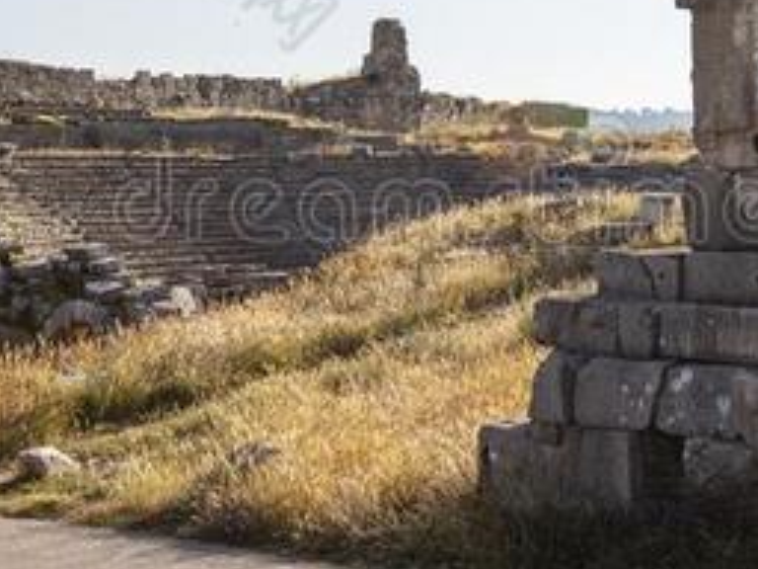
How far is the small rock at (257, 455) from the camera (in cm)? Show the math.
Edge pixels: (228, 463), (279, 446)
Physical size: about 32.8 cm
Size in pixels = sqrt((279 - 228)^2 + (463 - 446)^2) = 54 px
Focal length: about 1480 px
Depth = focal length * physical size / size in pixels = 1480 * 32.8 / 54 = 899.0 cm
